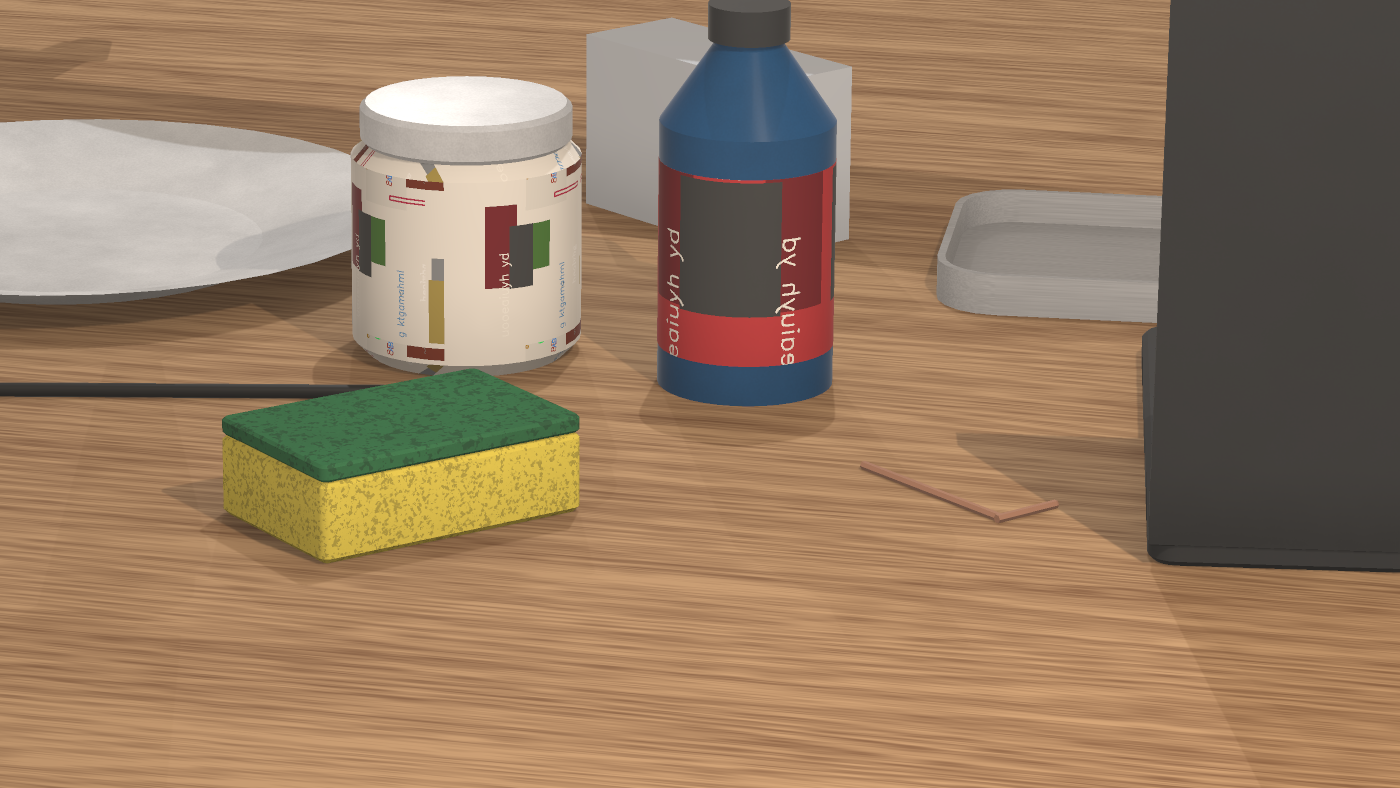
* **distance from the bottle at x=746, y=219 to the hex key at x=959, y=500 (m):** 0.15
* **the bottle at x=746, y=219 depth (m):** 1.98
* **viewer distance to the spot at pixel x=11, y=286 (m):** 2.13
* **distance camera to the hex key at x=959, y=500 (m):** 1.89
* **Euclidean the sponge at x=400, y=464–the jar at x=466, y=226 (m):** 0.19
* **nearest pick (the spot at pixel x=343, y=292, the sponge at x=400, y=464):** sponge at x=400, y=464
